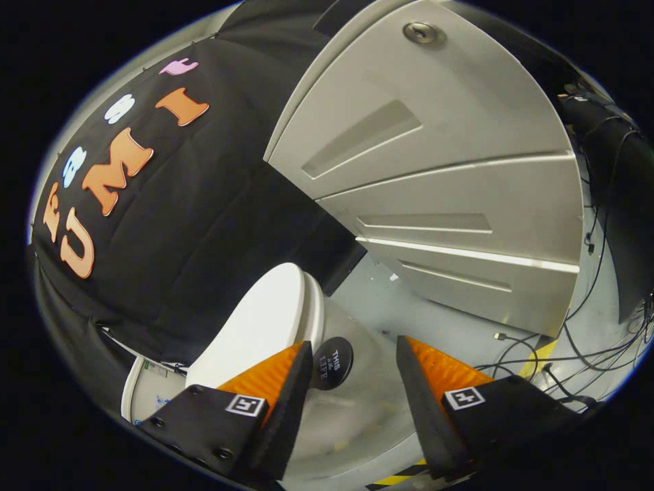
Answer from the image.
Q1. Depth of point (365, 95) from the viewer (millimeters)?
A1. 151 millimeters from the camera.

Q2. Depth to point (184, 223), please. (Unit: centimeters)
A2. It's about 87.8 centimeters away.

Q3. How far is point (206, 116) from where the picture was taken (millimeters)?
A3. Looks like 716 millimeters.

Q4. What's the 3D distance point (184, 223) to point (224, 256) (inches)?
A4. 10.8 inches

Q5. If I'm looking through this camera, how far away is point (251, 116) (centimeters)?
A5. Looks like 79.2 centimeters.

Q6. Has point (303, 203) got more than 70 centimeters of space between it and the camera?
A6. Yes.

